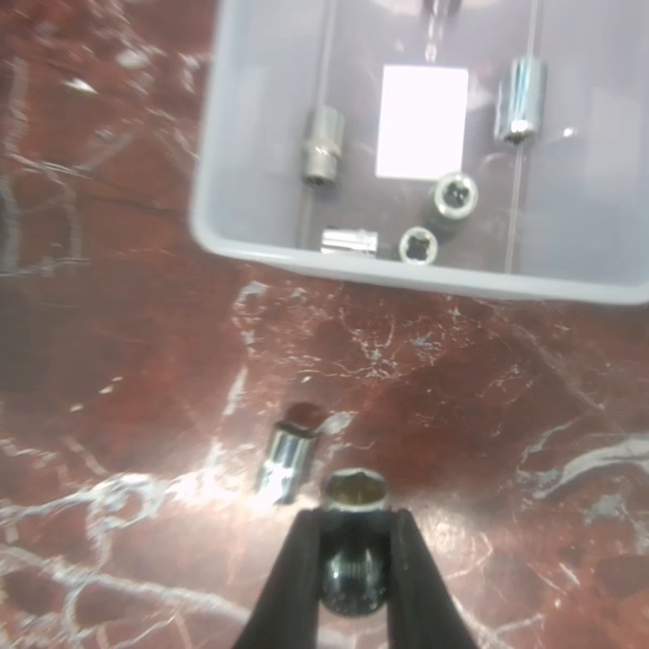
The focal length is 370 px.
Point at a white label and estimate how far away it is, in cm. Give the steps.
Location: (422, 91)
Opposite edges: (417, 179), (426, 66)
Size in pixels = √((426 − 417)² + (179 − 66)²) = 113 px
Real size ≈ 4.6 cm
Depth = focal length × real size / size in pixels = 370 × 4.6 / 113 = 15.1 cm
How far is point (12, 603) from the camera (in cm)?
16.0
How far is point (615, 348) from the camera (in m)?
0.149
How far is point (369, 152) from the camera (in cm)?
15.8
